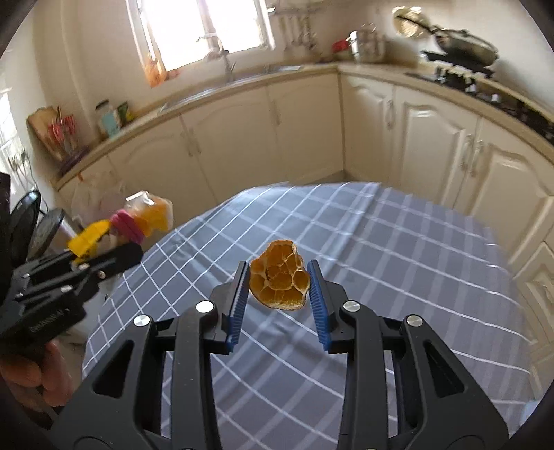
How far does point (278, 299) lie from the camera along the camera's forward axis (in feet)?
0.36

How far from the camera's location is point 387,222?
0.24m

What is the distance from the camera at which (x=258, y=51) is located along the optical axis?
123.5 centimetres

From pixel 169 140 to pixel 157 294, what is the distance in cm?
89.5

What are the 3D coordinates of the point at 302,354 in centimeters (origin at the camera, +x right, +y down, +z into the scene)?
(2.1, 12.4, 15.8)

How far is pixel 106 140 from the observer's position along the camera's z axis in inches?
36.35

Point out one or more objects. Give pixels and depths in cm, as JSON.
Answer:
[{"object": "grey checked tablecloth", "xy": [380, 276], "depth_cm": 19.6}, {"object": "curled orange citrus peel", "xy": [279, 279], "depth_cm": 11.3}]

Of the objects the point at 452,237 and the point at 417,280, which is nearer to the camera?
the point at 417,280

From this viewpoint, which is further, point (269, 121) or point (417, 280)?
point (269, 121)

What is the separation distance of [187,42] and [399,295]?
179.8 centimetres

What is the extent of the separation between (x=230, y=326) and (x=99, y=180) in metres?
1.17

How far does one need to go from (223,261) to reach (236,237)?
3.9 centimetres

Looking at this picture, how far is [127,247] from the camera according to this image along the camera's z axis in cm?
12.5

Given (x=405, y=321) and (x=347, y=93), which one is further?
(x=347, y=93)

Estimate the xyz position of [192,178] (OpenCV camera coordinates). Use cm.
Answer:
(-45.7, -19.2, 106.6)

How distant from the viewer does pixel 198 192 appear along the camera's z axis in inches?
44.55

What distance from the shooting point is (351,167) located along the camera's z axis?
1.34m

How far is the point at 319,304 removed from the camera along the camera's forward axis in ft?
0.28
